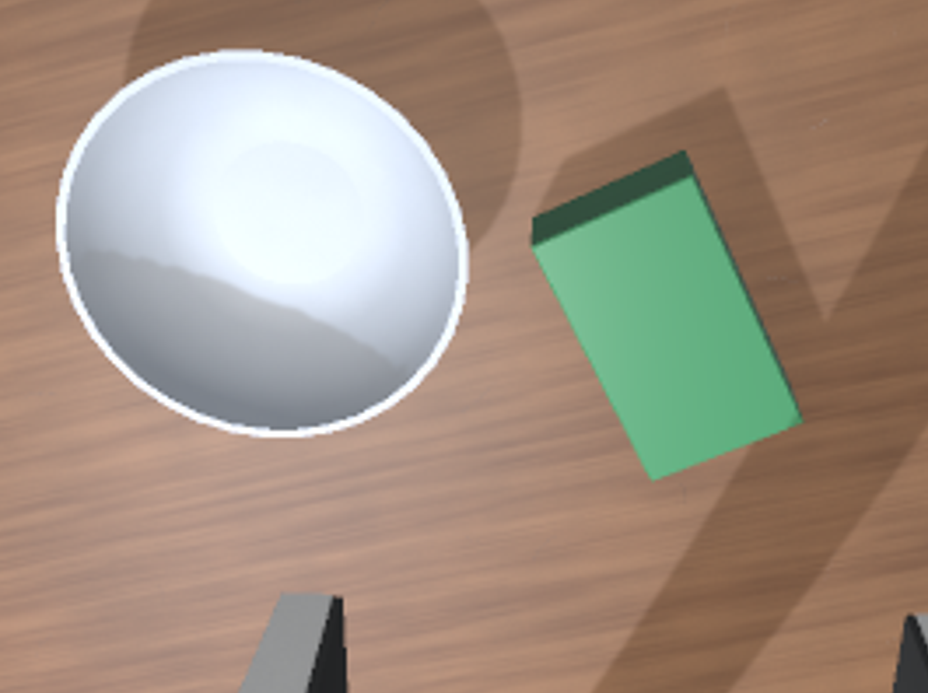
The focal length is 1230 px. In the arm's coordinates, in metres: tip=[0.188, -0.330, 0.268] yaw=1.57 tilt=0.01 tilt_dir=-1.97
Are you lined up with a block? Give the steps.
Block: pixel (667, 316)
Spot straight below the gripper: (590, 116)
Offset right in the picture ~ 0.028 m
Offset up in the picture ~ -0.061 m
Picture right, in the arm's axes = (cos(yaw), sin(yaw)) = (cos(1.57), sin(1.57)) = (0.001, 1.000)
Picture up, in the arm's axes = (-sin(yaw), cos(yaw)) = (-1.000, 0.001)
Move = offset right * picture right + offset up * picture up = 0.028 * (0.001, 1.000) + (-0.061) * (-1.000, 0.001) = (0.061, 0.028) m
Goal = tip + move = (0.188, -0.330) + (0.061, 0.028) = (0.249, -0.302) m
Distance to move = sqrt(0.061**2 + 0.028**2) = 0.067 m
Lined up (within 0.02 m)? 0.067 >= 0.02, so no
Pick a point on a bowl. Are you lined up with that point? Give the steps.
Bowl: pixel (260, 243)
Spot straight below the gripper: (590, 116)
Offset right in the picture ~ -0.118 m
Offset up in the picture ~ -0.048 m
Picture right, in the arm's axes = (cos(yaw), sin(yaw)) = (cos(1.57), sin(1.57)) = (0.001, 1.000)
Picture up, in the arm's axes = (-sin(yaw), cos(yaw)) = (-1.000, 0.001)
Move = offset right * picture right + offset up * picture up = -0.118 * (0.001, 1.000) + (-0.048) * (-1.000, 0.001) = (0.048, -0.118) m
Goal = tip + move = (0.188, -0.330) + (0.048, -0.118) = (0.236, -0.448) m
Distance to move = sqrt(0.048**2 + (-0.118)**2) = 0.127 m
Lined up (within 0.02 m)? 0.127 >= 0.02, so no
